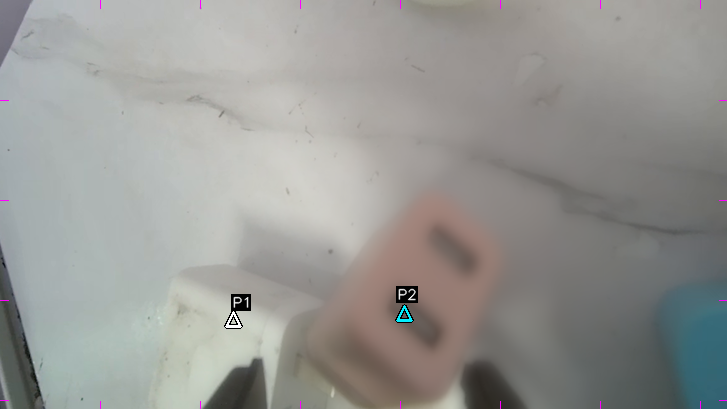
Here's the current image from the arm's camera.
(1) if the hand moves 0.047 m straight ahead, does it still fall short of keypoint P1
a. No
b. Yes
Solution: a.
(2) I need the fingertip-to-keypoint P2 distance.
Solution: 0.022 m
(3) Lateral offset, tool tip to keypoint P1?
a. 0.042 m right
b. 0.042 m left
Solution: b.
